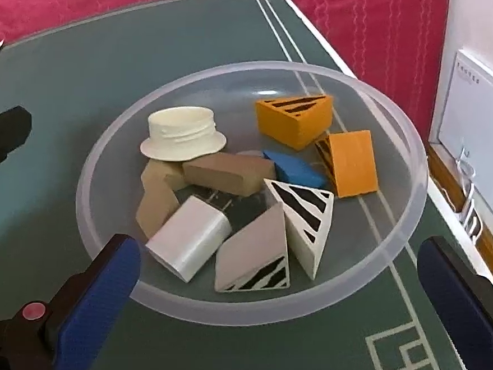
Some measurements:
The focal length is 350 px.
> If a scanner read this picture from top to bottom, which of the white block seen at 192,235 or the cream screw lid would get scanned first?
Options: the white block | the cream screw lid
the cream screw lid
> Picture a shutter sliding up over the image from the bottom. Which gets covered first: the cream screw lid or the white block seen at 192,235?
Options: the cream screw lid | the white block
the white block
